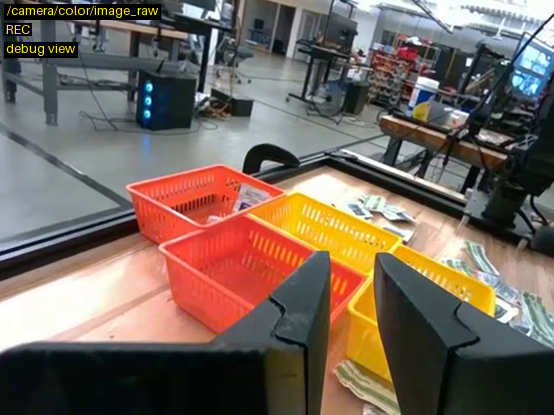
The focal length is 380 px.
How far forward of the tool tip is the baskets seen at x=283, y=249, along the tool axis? Estimated 25.3 centimeters.
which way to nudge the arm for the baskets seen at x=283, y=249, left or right I'd say left.
